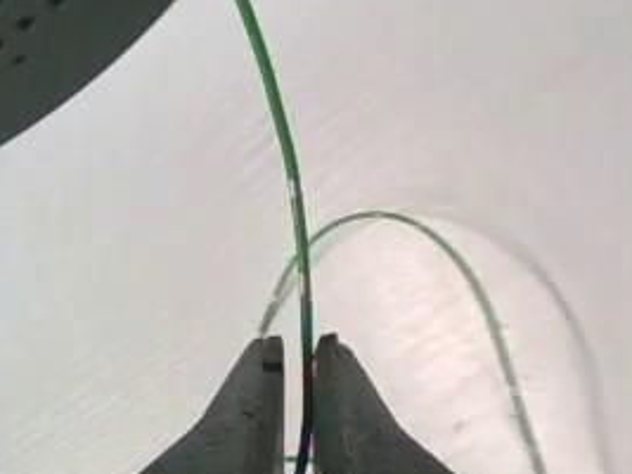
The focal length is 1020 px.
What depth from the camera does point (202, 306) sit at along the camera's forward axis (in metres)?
0.319

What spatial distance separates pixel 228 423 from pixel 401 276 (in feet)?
0.553

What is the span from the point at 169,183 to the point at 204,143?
20 mm

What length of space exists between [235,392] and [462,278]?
151 mm

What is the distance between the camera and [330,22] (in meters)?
0.289

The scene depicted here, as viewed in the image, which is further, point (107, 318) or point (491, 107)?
point (107, 318)

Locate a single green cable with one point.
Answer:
[289, 162]

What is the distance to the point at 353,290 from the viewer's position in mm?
283

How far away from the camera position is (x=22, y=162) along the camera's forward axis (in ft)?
1.229

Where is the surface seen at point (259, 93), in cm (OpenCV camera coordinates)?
(-1.7, -4.3, 30.5)

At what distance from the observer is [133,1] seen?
0.104 metres

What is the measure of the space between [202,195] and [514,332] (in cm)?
11.3

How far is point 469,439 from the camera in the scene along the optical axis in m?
0.261

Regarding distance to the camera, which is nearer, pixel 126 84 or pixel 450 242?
pixel 450 242

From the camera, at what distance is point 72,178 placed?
1.170ft

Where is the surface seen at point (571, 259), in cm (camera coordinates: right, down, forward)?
(6.1, 0.5, 24.5)

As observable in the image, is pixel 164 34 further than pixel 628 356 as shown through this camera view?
Yes

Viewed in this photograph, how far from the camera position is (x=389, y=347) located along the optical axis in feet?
0.905
